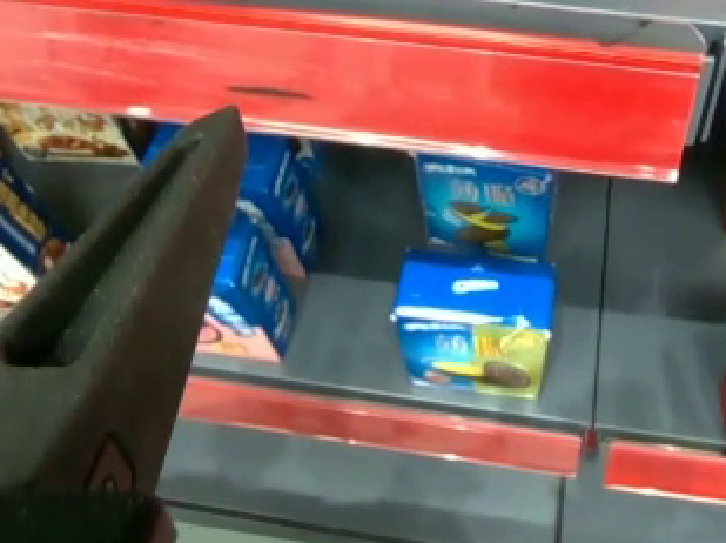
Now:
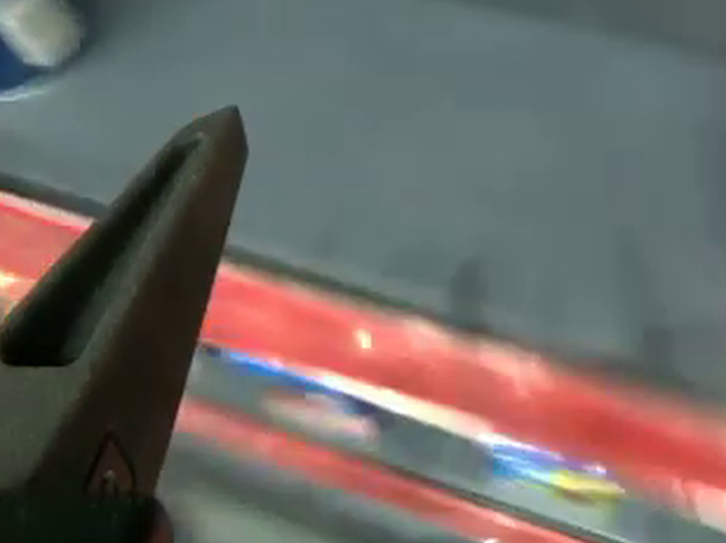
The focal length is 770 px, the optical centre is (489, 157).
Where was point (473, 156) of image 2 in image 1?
out of view
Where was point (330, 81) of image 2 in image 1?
out of view
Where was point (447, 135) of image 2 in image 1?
out of view
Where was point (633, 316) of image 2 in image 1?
out of view
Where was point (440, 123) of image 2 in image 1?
out of view
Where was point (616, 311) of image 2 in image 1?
out of view
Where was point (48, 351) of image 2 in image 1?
on the gripper
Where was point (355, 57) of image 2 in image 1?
out of view
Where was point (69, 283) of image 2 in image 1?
on the gripper
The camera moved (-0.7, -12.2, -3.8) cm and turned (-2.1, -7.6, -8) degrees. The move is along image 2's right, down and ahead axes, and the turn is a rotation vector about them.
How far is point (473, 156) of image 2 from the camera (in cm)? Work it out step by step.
In image 1: out of view, so can't triangulate
Estimated depth ~ 30.6 cm
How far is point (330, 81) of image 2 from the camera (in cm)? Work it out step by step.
In image 1: out of view, so can't triangulate
Estimated depth ~ 32.8 cm
